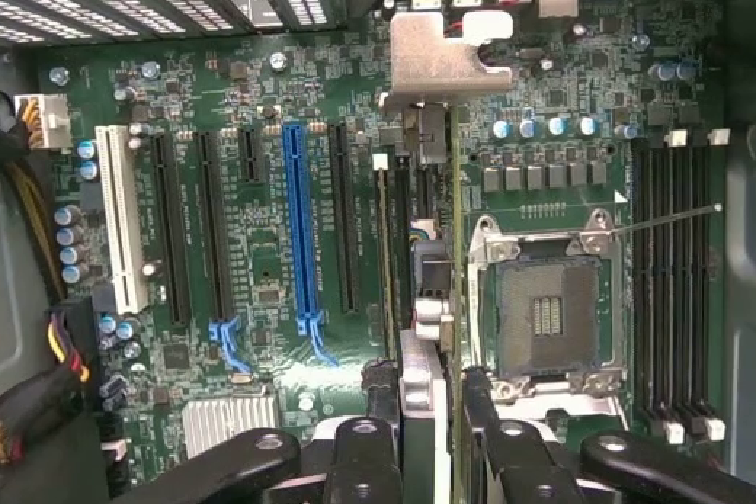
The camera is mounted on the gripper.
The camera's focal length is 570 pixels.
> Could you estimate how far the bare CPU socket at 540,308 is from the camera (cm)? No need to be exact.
28 centimetres
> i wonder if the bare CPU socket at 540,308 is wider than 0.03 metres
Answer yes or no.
yes
